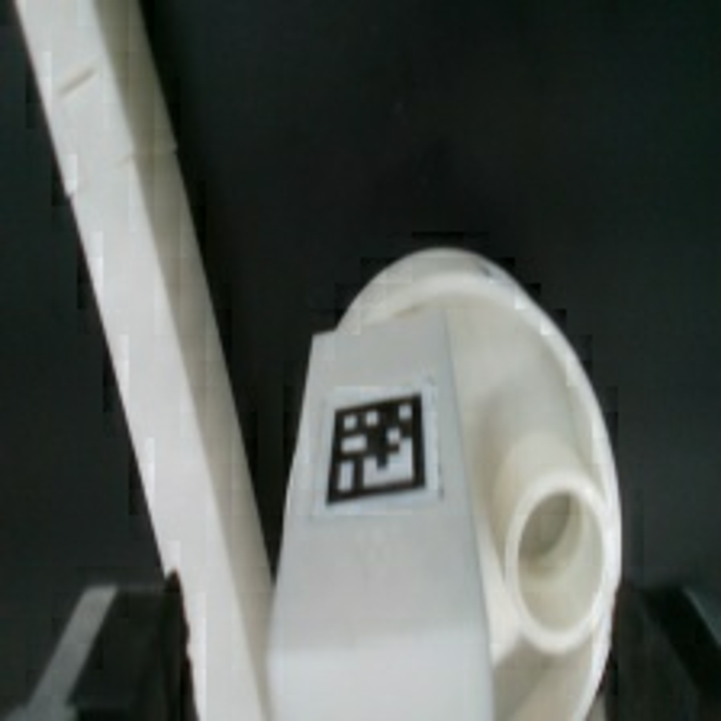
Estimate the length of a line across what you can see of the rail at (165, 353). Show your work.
True size ~ 3.3 cm
Edge pixels: (115, 367), (218, 340)
Apparent size = sqrt((218 - 115)**2 + (367 - 340)**2) = 106 px
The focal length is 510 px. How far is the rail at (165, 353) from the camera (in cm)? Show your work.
Distance = focal length * true size / apparent size = 510 * 3.3 / 106 = 15.9 cm
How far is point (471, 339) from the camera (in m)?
0.163
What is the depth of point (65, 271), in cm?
18.0
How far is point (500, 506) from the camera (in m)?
0.168
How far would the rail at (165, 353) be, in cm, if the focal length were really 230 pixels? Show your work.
Distance = focal length * true size / apparent size = 230 * 3.3 / 106 = 7.2 cm
